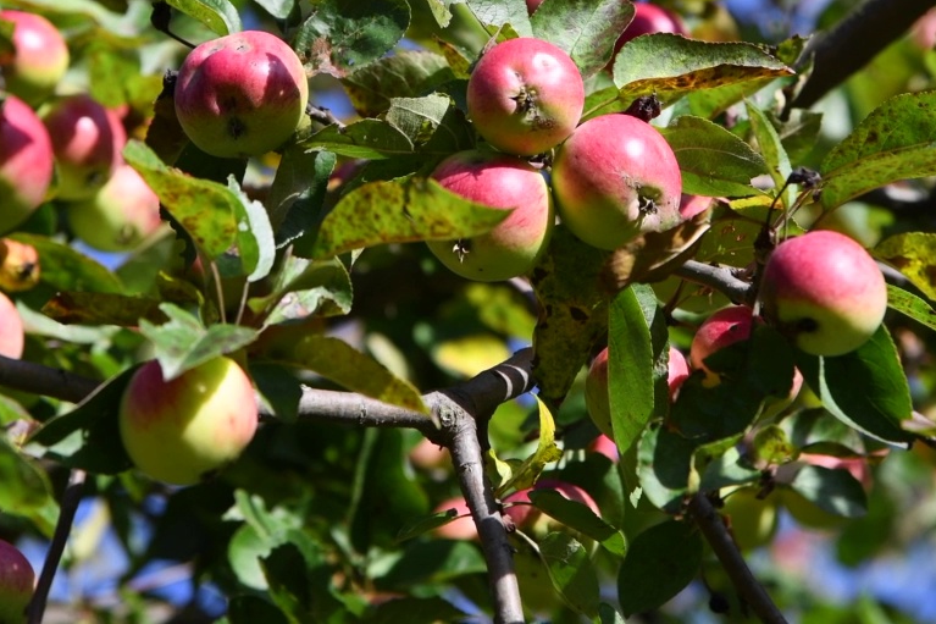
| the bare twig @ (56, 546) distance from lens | 28 inches |
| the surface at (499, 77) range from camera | 26 inches |
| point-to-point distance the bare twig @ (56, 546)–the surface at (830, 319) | 11 inches |
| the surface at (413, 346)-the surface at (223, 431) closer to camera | The surface at (223, 431) |
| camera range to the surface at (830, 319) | 25 inches |
